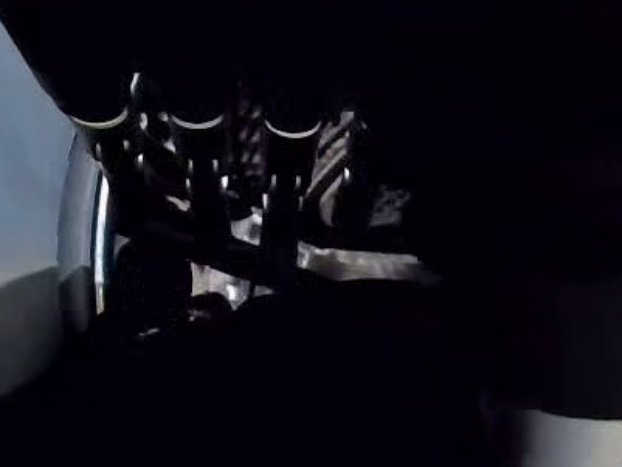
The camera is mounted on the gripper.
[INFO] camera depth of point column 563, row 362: 7.7 cm
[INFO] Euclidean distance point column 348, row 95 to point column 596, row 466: 8.0 cm
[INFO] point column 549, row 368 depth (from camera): 7.8 cm
